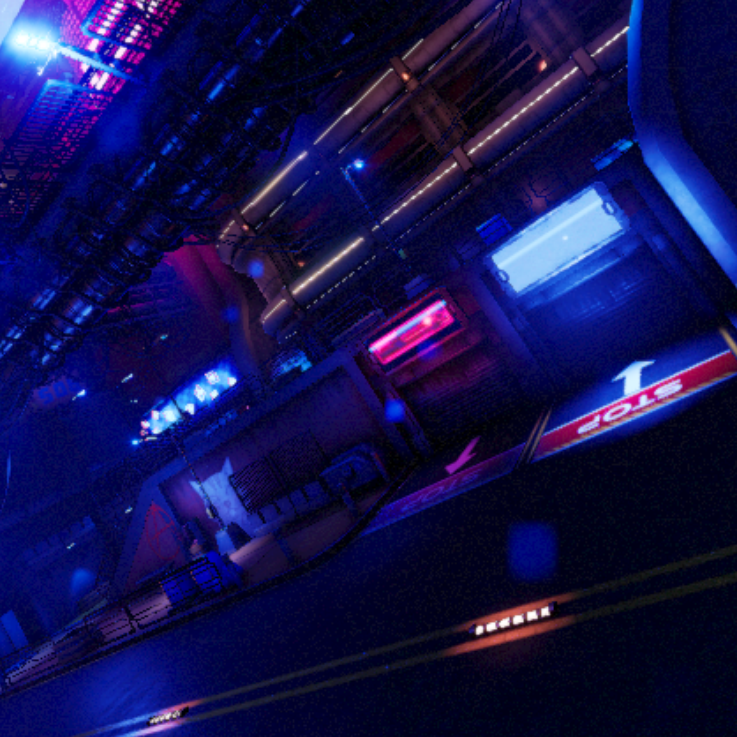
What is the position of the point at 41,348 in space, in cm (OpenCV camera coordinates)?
(-1232, -79, 2005)

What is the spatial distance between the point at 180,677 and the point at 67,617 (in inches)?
1089

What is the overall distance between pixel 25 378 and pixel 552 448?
62.3ft

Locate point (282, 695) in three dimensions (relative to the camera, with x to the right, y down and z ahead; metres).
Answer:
(-1.39, 5.05, 9.08)

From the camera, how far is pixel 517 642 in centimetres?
696

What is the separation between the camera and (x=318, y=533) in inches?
702

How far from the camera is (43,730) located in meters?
15.2

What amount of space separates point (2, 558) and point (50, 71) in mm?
35891

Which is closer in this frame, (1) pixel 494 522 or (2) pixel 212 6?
(1) pixel 494 522

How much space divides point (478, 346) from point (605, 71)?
10489 millimetres

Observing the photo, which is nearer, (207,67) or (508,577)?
(508,577)

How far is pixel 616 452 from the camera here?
1079cm

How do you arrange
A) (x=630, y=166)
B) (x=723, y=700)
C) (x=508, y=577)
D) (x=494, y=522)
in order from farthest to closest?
(x=630, y=166)
(x=494, y=522)
(x=508, y=577)
(x=723, y=700)

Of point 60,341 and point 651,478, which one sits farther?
point 60,341

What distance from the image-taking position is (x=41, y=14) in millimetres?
38989

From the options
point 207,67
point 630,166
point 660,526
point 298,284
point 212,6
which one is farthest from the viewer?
point 298,284

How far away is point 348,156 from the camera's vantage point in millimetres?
24479

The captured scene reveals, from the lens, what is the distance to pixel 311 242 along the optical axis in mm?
26831

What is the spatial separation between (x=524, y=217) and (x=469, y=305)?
6.65m

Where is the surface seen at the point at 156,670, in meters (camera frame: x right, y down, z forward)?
(-5.48, 7.63, 14.46)

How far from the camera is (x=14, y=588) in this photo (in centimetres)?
3409

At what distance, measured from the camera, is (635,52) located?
1312 cm

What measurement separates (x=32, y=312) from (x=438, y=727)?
18.1 meters
